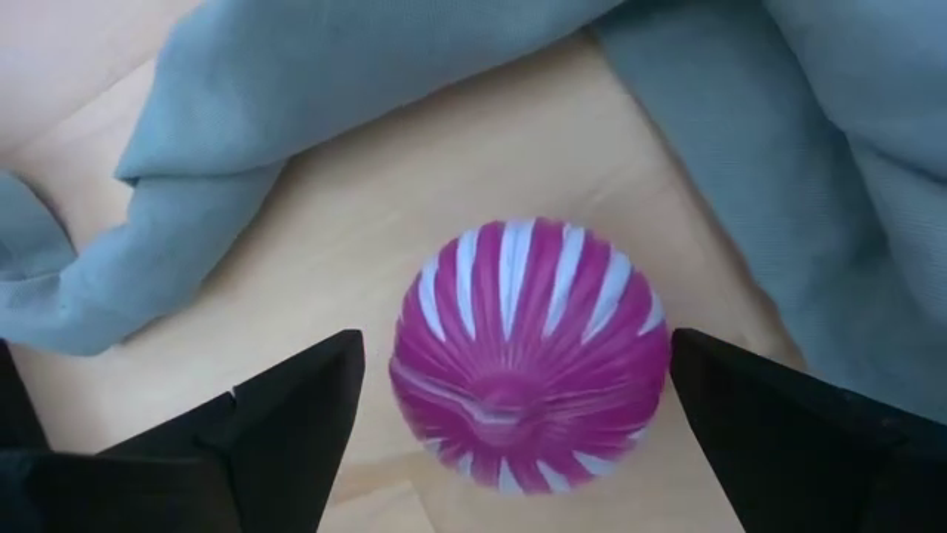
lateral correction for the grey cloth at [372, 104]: Left
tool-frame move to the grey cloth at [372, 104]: Left 1.3 inches; up 2.1 inches; forward 0.5 inches
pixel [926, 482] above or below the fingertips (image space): Below
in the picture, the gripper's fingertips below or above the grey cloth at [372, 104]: Below
